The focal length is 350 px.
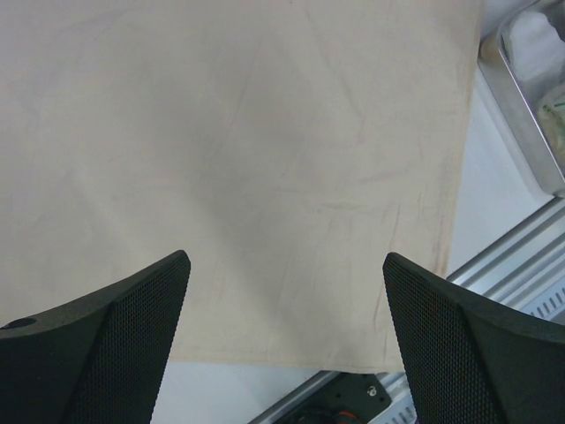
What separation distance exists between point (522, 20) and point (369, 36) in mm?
172

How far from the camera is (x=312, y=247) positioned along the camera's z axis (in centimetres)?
39.6

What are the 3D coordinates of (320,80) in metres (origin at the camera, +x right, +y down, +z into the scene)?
(0.036, -0.148, 0.379)

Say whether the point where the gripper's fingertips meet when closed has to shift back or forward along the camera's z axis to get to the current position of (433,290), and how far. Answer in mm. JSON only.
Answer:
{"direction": "back", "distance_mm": 48}

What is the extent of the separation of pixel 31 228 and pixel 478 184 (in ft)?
1.666

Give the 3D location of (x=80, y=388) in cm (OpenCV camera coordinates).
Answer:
(-4.4, 3.7, 7.3)

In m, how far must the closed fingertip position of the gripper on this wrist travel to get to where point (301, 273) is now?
0.253

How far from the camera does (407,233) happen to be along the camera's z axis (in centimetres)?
41.1

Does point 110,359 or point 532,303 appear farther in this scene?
point 532,303

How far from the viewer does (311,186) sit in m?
0.389

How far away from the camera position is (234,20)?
0.359 meters

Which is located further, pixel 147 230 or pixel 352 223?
pixel 352 223

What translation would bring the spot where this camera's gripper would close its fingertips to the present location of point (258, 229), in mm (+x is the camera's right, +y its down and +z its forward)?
(-33, -4, 236)

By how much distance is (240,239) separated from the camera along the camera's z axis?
0.383 metres

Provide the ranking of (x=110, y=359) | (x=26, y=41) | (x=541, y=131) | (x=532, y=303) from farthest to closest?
(x=532, y=303), (x=541, y=131), (x=26, y=41), (x=110, y=359)

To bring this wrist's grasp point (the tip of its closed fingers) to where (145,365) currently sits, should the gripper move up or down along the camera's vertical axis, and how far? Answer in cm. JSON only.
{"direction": "down", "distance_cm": 2.6}

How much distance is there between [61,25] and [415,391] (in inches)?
16.75

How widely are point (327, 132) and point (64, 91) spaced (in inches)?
10.84

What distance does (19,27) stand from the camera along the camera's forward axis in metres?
0.331

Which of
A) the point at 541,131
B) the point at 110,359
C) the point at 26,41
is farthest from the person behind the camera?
the point at 541,131

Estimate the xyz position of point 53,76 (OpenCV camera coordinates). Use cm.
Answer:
(-23.5, -13.8, 33.9)

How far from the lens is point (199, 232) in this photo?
14.79 inches

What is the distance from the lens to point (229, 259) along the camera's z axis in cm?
38.3

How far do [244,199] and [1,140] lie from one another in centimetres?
24.7

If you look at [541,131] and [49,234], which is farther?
[541,131]

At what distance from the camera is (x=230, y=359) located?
394 millimetres

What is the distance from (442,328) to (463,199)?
374 millimetres
